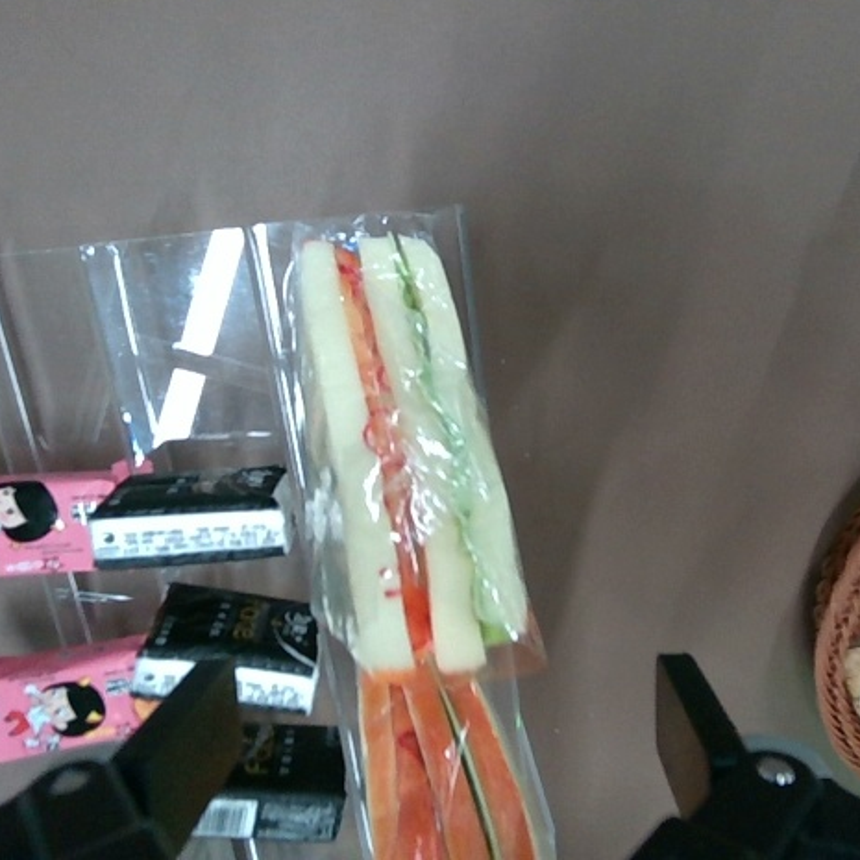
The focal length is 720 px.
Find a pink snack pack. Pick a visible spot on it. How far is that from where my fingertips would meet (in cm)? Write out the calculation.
Where the fingertips would meet: at (453, 661), depth ≈ 15.5 cm
Pink snack pack: at (36, 703), depth ≈ 36.6 cm
Ahead = object depth - fingertip depth = 36.6 - 15.5 = 21.1 cm
Right of the fingertips ≈ -23.0 cm
Down from the fingertips ≈ 9.6 cm
Distance = sqrt(ahead^2 + right^2 + down^2) = sqrt(21.1^2 + (-23.0)^2 + 9.6^2) = 32.7 cm
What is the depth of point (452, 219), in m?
0.40
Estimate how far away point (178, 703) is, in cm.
12.0
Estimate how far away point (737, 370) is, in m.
0.45
